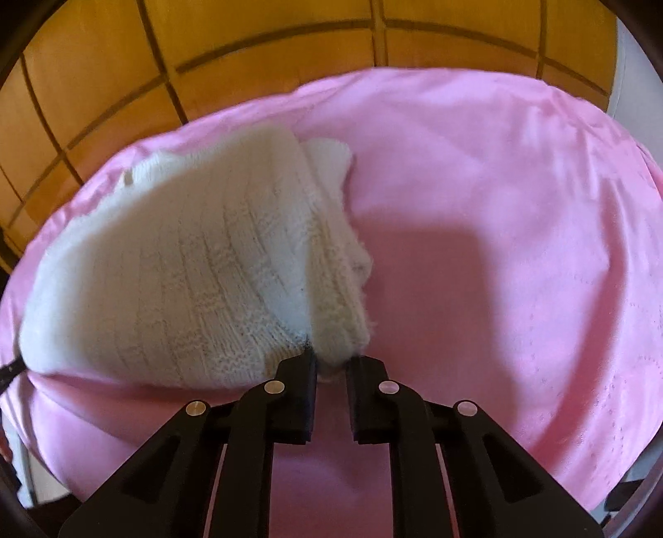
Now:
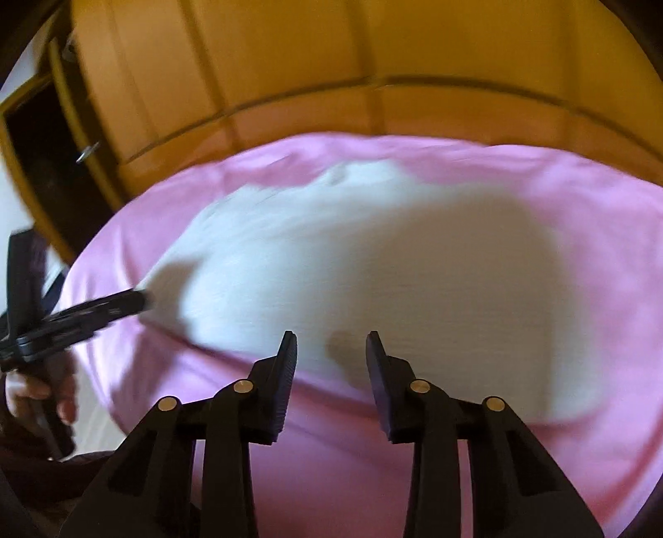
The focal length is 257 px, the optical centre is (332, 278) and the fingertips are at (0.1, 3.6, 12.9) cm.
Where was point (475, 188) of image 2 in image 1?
[234, 139]
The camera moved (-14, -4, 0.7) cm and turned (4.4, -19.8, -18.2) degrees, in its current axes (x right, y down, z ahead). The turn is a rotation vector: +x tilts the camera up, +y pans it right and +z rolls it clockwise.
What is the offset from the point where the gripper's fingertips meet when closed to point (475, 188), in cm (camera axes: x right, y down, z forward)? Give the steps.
Same point in image 1: (234, 139)
Lens distortion: too large to triangulate
Depth by eye ≈ 25.3 cm
Right of the camera ≈ 16.8 cm
Down from the camera ≈ -10.4 cm
Offset = (right, down, depth) − fingertips = (16.8, -10.4, 25.3) − (0.1, 3.6, 12.9) = (16.7, -14.0, 12.4) cm
Between the fingers? no
